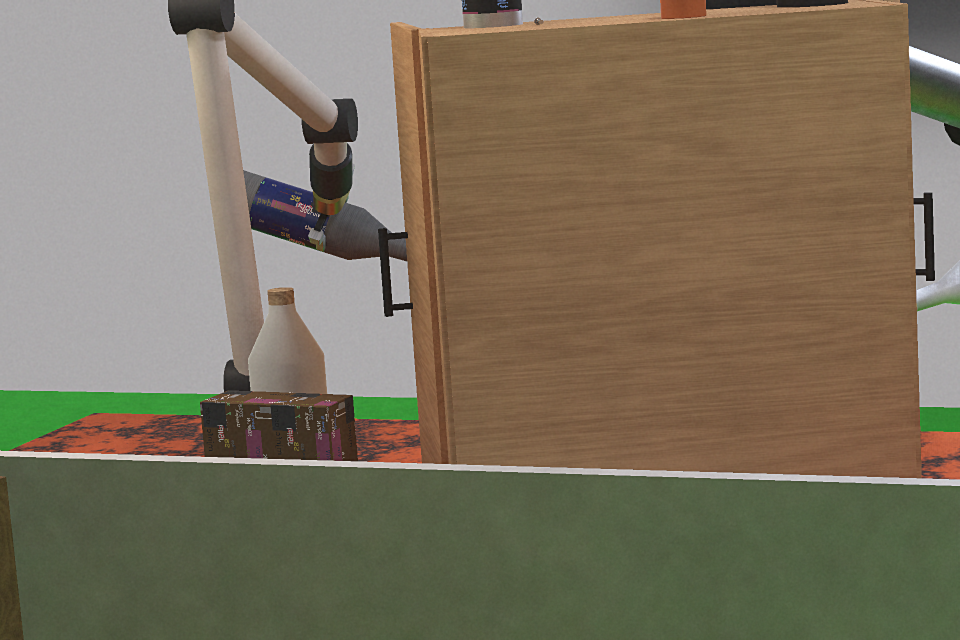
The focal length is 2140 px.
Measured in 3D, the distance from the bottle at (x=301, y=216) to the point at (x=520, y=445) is 2.8 feet.
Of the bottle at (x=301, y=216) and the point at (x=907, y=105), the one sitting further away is the bottle at (x=301, y=216).
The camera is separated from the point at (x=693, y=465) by 7.4 feet.
